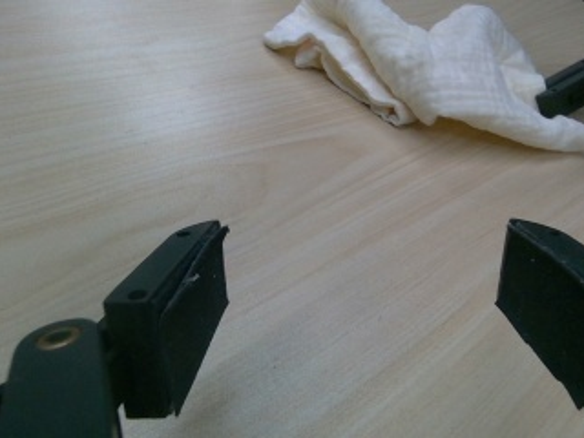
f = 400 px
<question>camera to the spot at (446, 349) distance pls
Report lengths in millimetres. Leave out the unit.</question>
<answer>149</answer>
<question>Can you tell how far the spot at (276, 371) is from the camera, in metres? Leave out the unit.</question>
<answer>0.137</answer>
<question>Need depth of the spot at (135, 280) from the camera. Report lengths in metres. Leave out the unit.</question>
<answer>0.073</answer>
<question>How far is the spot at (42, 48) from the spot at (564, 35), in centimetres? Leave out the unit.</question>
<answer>46.7</answer>
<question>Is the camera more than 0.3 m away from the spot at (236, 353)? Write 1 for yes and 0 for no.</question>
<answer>0</answer>
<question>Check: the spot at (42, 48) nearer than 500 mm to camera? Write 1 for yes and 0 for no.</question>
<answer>1</answer>
